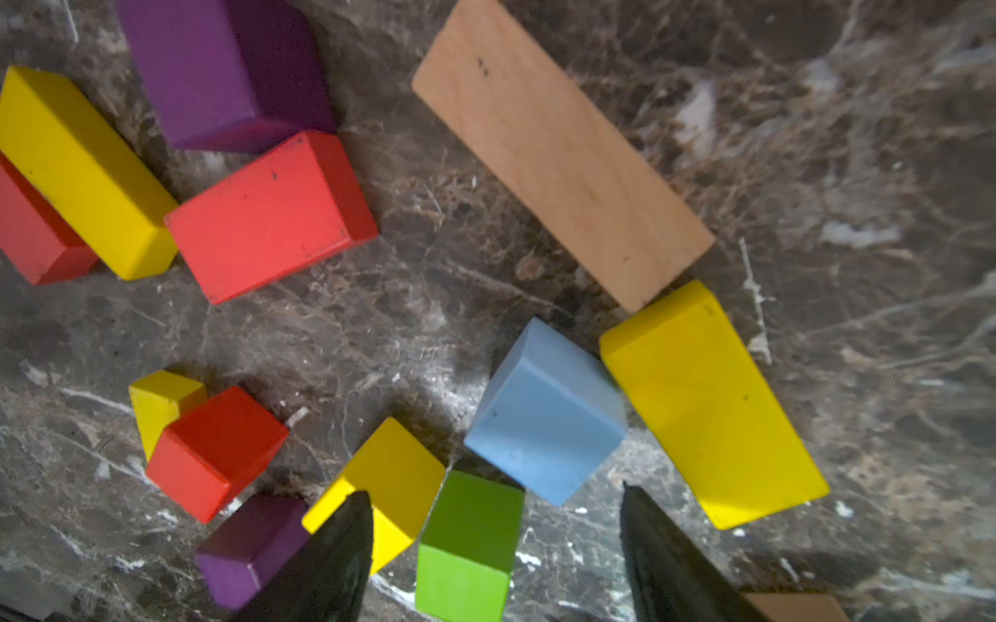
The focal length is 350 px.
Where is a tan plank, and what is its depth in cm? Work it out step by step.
Location: (561, 152)
Opposite edges: (440, 29), (673, 279)
Span in pixels = √((673 - 440)² + (279 - 29)²) = 342 px
Real span ≈ 7.5 cm
Depth = focal length · real span / span in pixels = 350 · 7.5 / 342 = 7.7 cm
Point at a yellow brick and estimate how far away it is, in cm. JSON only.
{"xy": [710, 403], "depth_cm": 8.9}
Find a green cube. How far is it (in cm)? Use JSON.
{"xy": [468, 538], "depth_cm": 11.1}
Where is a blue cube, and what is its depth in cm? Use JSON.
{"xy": [545, 415], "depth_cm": 8.3}
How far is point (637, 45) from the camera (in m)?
0.082
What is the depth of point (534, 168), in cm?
8.2
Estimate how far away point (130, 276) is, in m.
0.123
